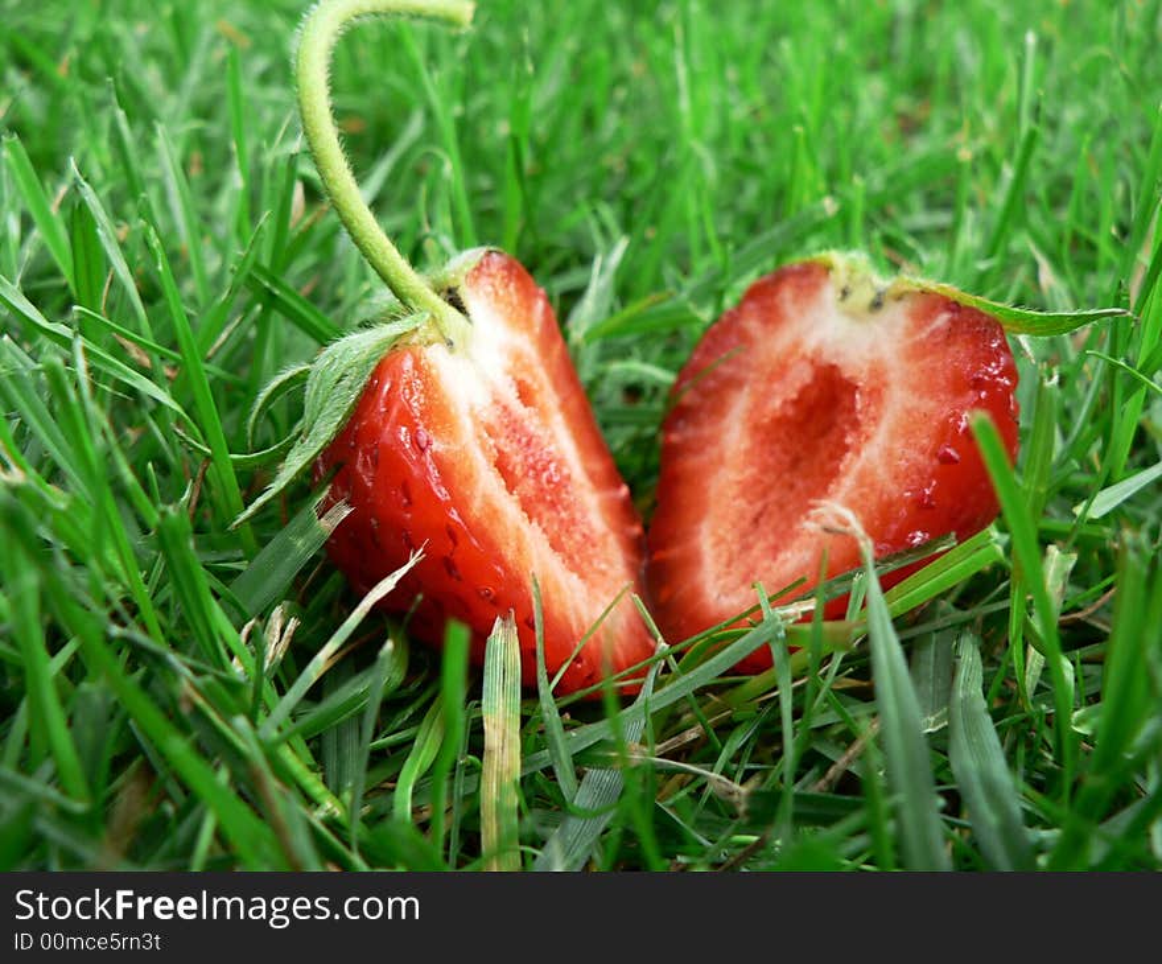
farther from camera (the blade of grass over fruit located at (1033,583) vs the strawberry calyx located at (901,285)): the strawberry calyx
the strawberry calyx located at (901,285) maximum length: 1.1 inches
measured depth of the grass blade located at (502,750): 4.9 inches
